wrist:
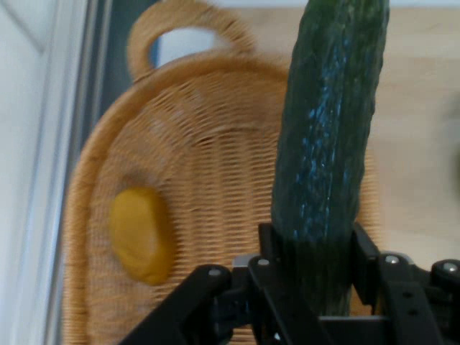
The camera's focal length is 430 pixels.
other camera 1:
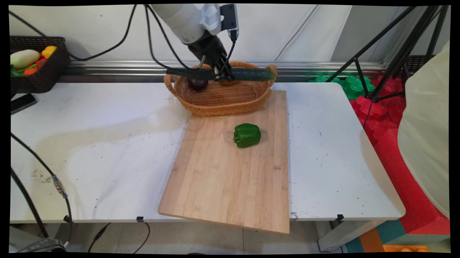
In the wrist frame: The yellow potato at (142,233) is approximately 5.6 cm in width.
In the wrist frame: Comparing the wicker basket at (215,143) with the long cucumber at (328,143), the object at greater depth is the wicker basket.
